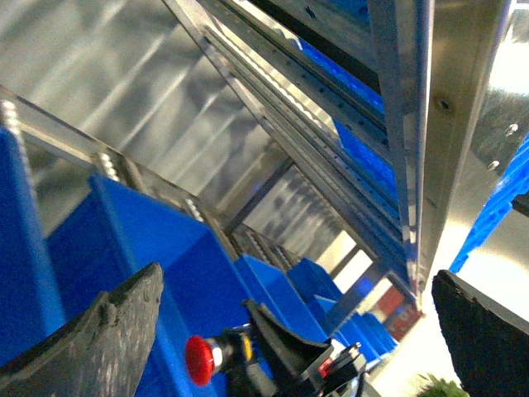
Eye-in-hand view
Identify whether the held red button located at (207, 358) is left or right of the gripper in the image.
left
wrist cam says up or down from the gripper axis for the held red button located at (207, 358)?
down
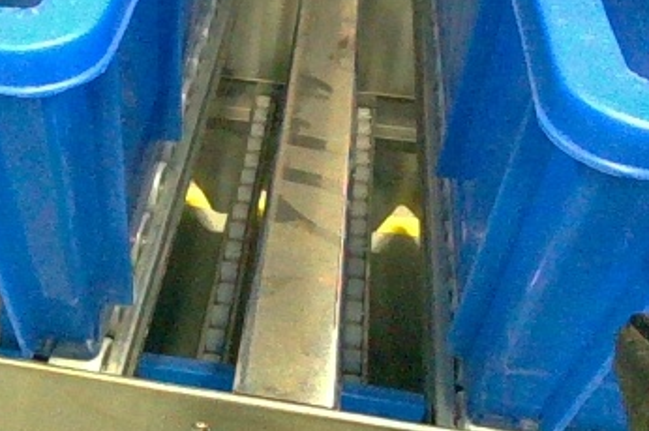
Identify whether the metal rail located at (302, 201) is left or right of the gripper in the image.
right
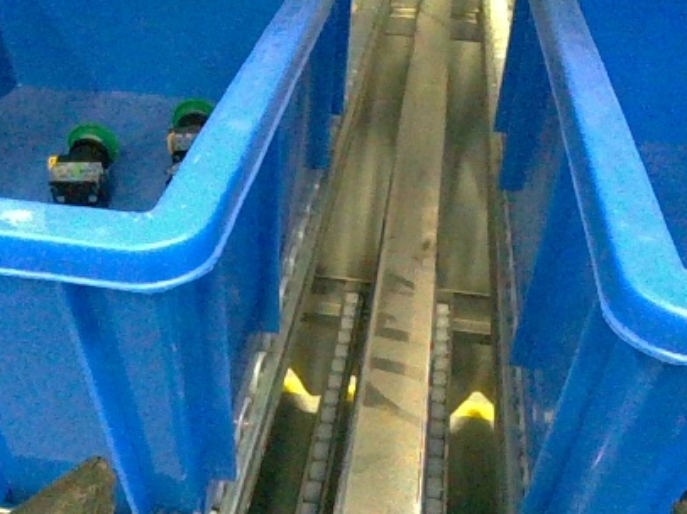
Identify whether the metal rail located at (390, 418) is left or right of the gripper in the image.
right
